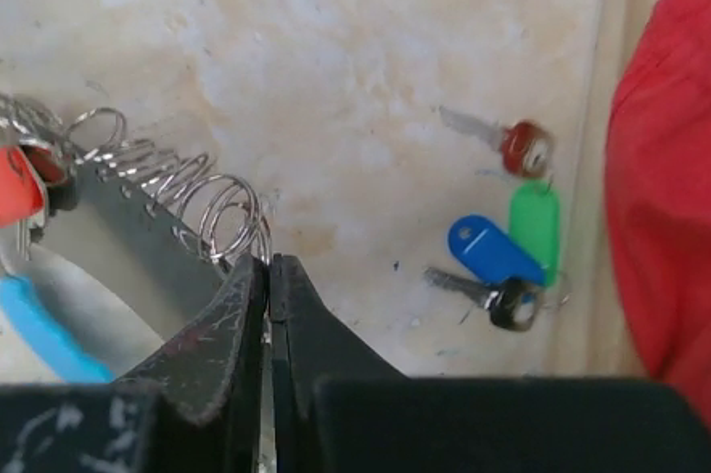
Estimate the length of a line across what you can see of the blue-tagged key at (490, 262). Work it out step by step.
True size ≈ 2.2 cm
Endpoints: (477, 278), (511, 239)
Size in pixels = sqrt((511 - 477)^2 + (278 - 239)^2) = 52 px
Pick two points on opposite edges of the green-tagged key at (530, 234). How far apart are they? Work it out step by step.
True size ≈ 2.1 cm
Endpoints: (509, 234), (558, 234)
Size in pixels = 558 - 509 = 49 px
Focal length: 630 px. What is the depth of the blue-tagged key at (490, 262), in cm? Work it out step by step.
Distance from the camera = focal length * true size / size in pixels = 630 * 2.2 / 52 = 26.7 cm
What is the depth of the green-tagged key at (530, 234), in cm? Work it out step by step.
Distance from the camera = focal length * true size / size in pixels = 630 * 2.1 / 49 = 27.0 cm
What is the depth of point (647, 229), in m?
0.21
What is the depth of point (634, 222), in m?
0.21
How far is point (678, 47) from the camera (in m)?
0.21
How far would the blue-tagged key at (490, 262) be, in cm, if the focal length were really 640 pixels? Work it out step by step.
Distance from the camera = focal length * true size / size in pixels = 640 * 2.2 / 52 = 27.1 cm
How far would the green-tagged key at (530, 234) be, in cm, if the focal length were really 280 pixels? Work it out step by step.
Distance from the camera = focal length * true size / size in pixels = 280 * 2.1 / 49 = 12.0 cm
